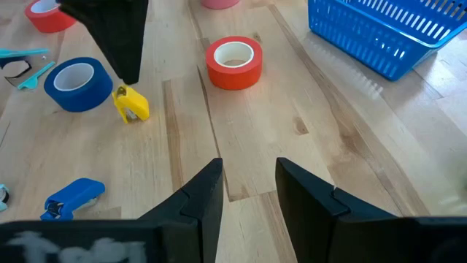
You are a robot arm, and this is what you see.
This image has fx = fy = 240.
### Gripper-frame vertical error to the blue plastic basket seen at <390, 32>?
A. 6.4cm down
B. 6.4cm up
B. 6.4cm up

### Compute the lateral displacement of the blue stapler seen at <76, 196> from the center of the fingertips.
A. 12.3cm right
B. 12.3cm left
B. 12.3cm left

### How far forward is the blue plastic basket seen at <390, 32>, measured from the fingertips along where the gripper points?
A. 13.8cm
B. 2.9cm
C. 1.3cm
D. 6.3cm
A. 13.8cm

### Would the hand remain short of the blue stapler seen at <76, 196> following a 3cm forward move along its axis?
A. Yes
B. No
A. Yes

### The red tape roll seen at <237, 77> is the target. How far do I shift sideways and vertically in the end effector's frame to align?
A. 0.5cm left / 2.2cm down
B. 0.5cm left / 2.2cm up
B. 0.5cm left / 2.2cm up

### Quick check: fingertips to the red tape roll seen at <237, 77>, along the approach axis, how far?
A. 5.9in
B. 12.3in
A. 5.9in

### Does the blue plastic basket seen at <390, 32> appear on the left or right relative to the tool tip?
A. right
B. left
A. right

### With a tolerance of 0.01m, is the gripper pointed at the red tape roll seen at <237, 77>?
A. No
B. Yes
A. No

